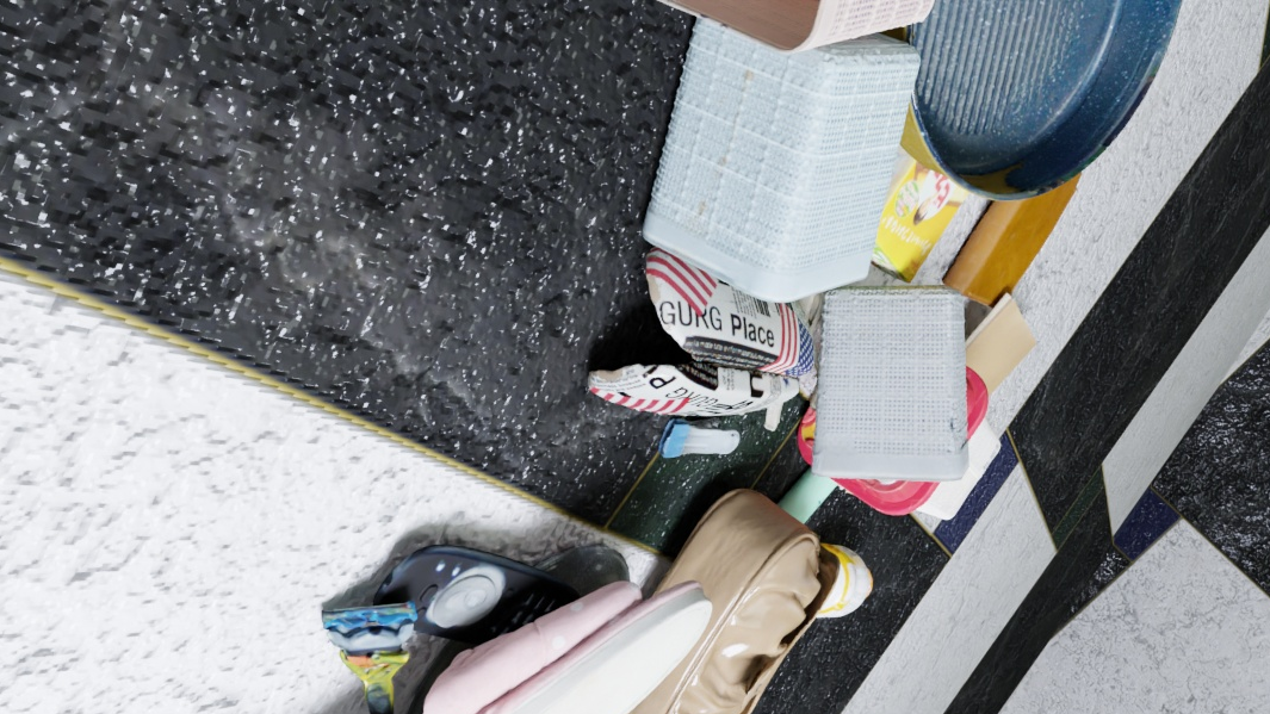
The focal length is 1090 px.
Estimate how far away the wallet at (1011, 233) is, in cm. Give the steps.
Edges: (1072, 179), (992, 305)
Real size ≈ 12.0 cm
Size in the image = √((1072 - 992)² + (305 - 179)²) = 149 px
Distance from the camera = focal length × real size / size in the image = 1090 × 12.0 / 149 = 87.8 cm
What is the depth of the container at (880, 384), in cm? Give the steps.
Edges: (889, 287), (889, 481)
Real size ≈ 12.0 cm
Size in the image = 481 - 287 = 194 px
Distance from the camera = focal length × real size / size in the image = 1090 × 12.0 / 194 = 67.4 cm
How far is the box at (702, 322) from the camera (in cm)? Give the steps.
Edges: (647, 286), (815, 356)
Real size ≈ 10.1 cm
Size in the image = √((815 - 647)² + (356 - 286)²) = 182 px
Distance from the camera = focal length × real size / size in the image = 1090 × 10.1 / 182 = 60.5 cm
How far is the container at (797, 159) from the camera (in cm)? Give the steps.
Edges: (844, 41), (777, 302)
Real size ≈ 12.6 cm
Size in the image = √((844 - 777)² + (302 - 41)²) = 269 px
Distance from the camera = focal length × real size / size in the image = 1090 × 12.6 / 269 = 51.1 cm
